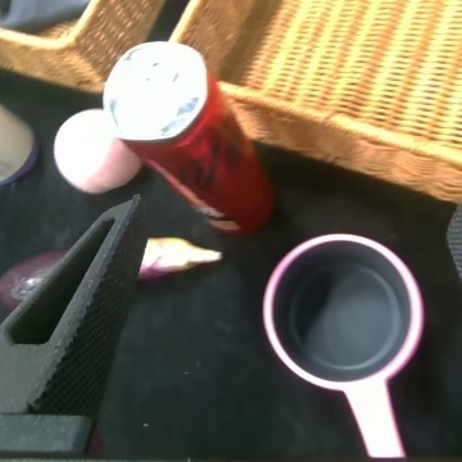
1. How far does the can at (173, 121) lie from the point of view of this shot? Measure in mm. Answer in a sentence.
The can at (173, 121) appears at a camera distance of 184 millimetres.
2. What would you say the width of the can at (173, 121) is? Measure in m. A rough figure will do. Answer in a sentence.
Measured across, the can at (173, 121) comes to 0.05 metres.
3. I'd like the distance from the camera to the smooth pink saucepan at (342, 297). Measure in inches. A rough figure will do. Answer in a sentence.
In camera coordinates, the smooth pink saucepan at (342, 297) has a depth of 11 inches.
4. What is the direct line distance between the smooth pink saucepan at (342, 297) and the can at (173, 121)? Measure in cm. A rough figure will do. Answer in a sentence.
The distance from the smooth pink saucepan at (342, 297) to the can at (173, 121) is 17 centimetres.
